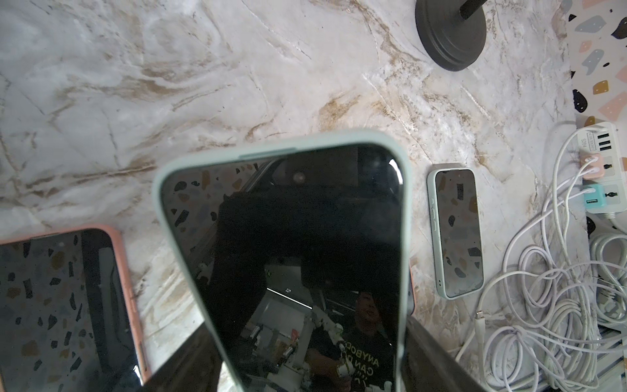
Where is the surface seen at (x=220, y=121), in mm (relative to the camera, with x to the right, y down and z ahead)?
(-78, -68, 194)

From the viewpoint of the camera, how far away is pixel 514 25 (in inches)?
13.78

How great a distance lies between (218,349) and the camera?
0.09 m

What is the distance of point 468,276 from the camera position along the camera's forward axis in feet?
0.91

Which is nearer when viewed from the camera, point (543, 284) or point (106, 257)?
point (106, 257)

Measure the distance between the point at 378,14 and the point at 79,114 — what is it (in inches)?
12.06

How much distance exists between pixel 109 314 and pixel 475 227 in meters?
0.38

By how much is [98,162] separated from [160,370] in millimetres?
167

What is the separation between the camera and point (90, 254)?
0.495 feet

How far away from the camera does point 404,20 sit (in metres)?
0.27

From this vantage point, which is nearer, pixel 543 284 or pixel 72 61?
pixel 72 61

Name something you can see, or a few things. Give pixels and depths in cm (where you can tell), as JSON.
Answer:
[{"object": "marble tabletop", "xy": [169, 85], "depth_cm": 18.2}, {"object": "power strip", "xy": [607, 169]}]

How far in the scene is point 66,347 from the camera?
145mm

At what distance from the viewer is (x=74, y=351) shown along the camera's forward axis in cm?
14.6

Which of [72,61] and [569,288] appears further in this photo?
[569,288]

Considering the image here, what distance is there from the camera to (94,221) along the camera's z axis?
161 millimetres

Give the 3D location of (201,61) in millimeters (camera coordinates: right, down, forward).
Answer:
(-94, -116, 191)

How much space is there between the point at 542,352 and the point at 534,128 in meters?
0.33
